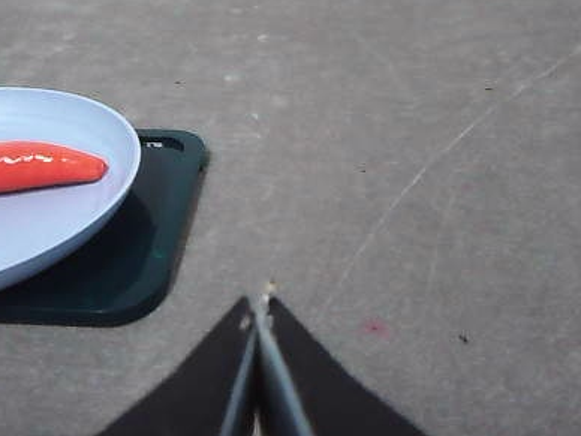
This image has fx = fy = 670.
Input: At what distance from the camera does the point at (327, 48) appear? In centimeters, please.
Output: 54.8 cm
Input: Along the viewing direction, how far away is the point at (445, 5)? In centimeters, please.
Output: 63.5 cm
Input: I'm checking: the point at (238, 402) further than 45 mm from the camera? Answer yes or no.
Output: yes
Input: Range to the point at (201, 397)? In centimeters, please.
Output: 9.0 cm
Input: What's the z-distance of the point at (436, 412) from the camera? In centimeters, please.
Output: 26.2 cm
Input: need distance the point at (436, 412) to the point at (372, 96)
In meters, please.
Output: 0.267 m
